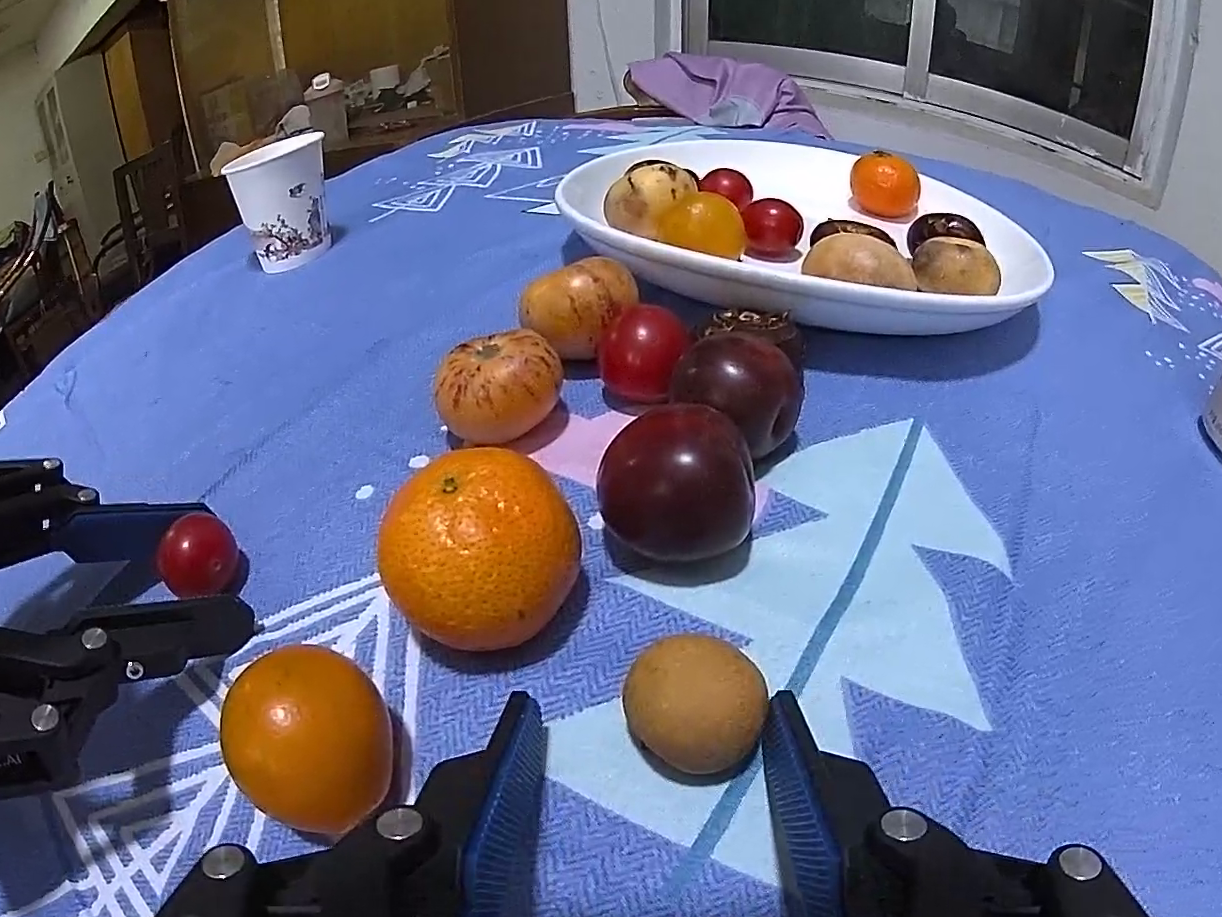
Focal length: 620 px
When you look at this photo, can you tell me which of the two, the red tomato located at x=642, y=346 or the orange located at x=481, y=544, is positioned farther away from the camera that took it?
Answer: The red tomato is further.
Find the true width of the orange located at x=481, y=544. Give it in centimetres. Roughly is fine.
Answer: It's about 4 cm across.
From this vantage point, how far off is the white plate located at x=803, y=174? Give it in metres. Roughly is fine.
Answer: Maybe 0.35 m.
